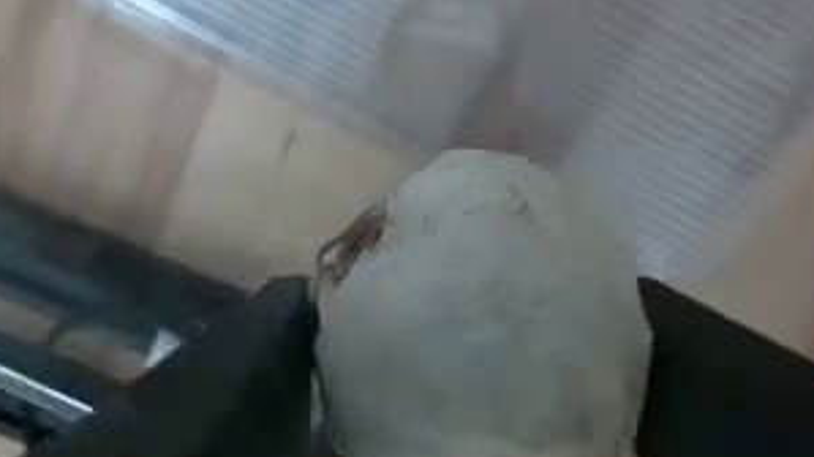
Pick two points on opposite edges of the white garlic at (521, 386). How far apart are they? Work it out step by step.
True span ≈ 3.5 cm
Opposite edges: (326, 414), (649, 369)
Apparent span = sqrt((649 - 326)^2 + (414 - 369)^2) = 326 px
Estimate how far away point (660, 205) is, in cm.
22.5
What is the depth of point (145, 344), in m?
0.240
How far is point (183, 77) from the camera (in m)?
0.224
